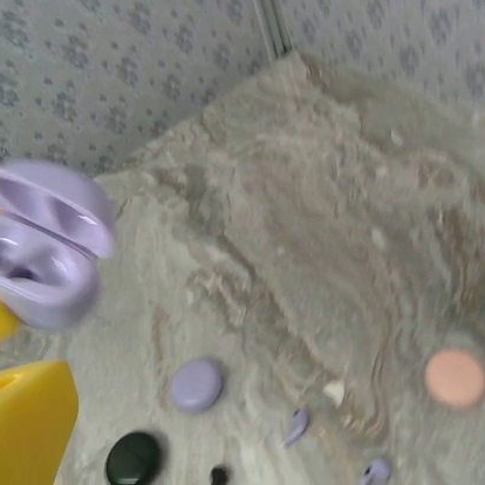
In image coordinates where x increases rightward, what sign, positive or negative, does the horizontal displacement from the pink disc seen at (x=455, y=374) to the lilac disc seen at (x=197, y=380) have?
negative

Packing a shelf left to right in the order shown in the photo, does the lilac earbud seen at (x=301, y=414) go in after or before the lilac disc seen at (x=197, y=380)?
after

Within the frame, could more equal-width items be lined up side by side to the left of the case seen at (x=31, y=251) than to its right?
no

